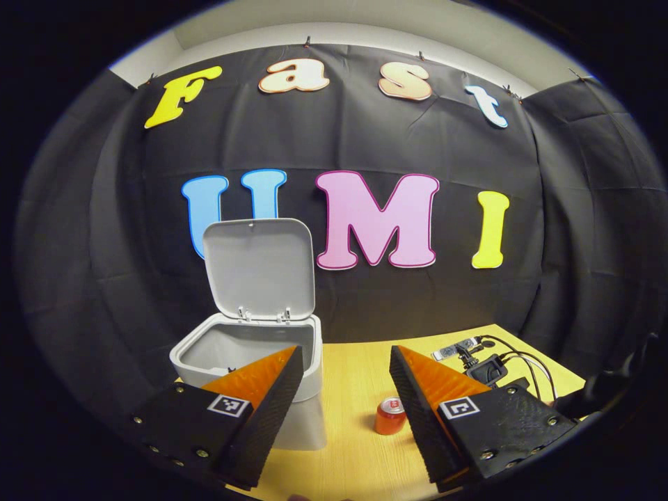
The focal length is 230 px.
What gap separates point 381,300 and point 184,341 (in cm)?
56.5

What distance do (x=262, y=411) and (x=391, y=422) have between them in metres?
0.404

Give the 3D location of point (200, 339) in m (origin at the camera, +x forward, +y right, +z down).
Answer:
(0.285, -0.219, 0.160)

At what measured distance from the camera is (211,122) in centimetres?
54.1

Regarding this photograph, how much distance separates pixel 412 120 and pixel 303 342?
2.514 feet

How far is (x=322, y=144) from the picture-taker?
1.891 feet

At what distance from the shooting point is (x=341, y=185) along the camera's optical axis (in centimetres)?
59.6

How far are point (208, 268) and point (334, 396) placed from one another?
46.5 cm

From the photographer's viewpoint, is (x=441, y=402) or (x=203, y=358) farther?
(x=203, y=358)

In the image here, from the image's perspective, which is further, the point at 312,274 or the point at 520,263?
the point at 520,263

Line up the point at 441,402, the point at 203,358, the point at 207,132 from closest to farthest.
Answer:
1. the point at 441,402
2. the point at 203,358
3. the point at 207,132

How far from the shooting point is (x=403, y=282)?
65.8 centimetres

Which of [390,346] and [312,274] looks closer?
[312,274]

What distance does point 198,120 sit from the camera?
53.5 centimetres

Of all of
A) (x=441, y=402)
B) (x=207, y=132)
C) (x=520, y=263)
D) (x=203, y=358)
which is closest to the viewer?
(x=441, y=402)

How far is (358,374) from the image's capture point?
0.554m

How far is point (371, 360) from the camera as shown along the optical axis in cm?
62.2

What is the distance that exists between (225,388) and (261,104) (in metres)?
0.787

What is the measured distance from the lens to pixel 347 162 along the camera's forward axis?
58.8 centimetres

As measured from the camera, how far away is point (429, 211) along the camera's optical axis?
24.15 inches

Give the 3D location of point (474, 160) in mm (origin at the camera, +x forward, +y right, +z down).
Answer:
(586, 470, -354)

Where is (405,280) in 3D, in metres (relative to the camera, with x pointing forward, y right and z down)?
(0.658, 0.221, 0.106)

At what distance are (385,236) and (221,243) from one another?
441 millimetres
